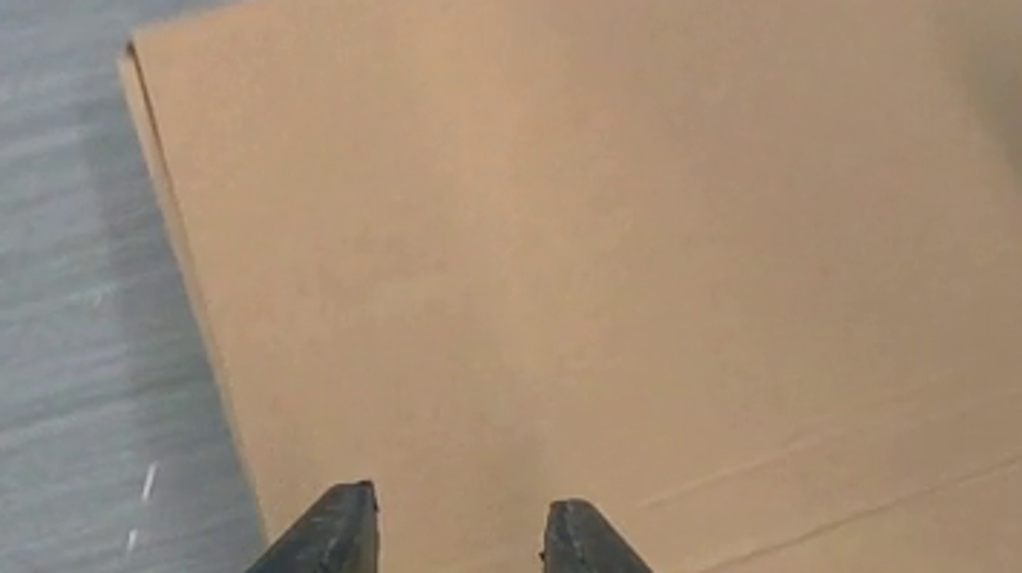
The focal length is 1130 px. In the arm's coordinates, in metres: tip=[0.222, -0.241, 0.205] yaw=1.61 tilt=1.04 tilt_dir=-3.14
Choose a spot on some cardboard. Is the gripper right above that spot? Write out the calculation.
Cardboard: at (729, 200)
Going straight down, the gripper lands at: (418, 535)
Offset right in the picture: about 0.075 m
Offset up in the picture: about 0.082 m
Picture right, in the arm's axes = (cos(yaw), sin(yaw)) = (cos(1.61), sin(1.61)) = (-0.039, 0.999)
Picture up, in the arm's axes = (-sin(yaw), cos(yaw)) = (-0.999, -0.039)
Move = offset right * picture right + offset up * picture up = 0.075 * (-0.039, 0.999) + 0.082 * (-0.999, -0.039) = (-0.085, 0.072) m
Target = tip + move = (0.222, -0.241) + (-0.085, 0.072) = (0.137, -0.169) m
Distance to move = sqrt((-0.085)^2 + 0.072^2) = 0.111 m
Lined up (within 0.02 m)? 0.111 >= 0.02, so no
